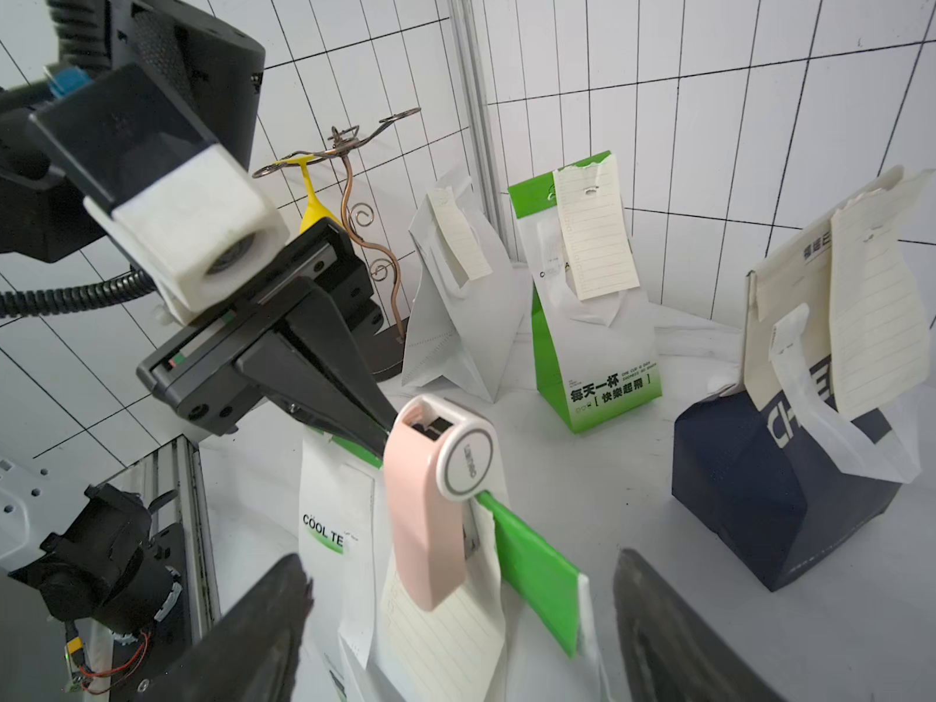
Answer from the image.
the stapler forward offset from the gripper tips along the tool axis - 29 mm
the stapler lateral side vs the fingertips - left
